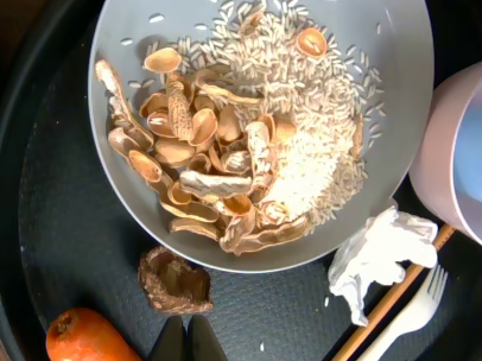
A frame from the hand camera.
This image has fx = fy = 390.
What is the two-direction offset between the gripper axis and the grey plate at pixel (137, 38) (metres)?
left 0.025 and up 0.060

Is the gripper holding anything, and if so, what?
It doesn't appear to be holding anything

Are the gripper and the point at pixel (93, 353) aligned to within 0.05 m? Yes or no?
no

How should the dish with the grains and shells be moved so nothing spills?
Keep it level and move slowly

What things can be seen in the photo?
Dish of grains and shells, pink container, crumpled tissue, white fork, wooden stick, brown husk, orange-red object, dark tray

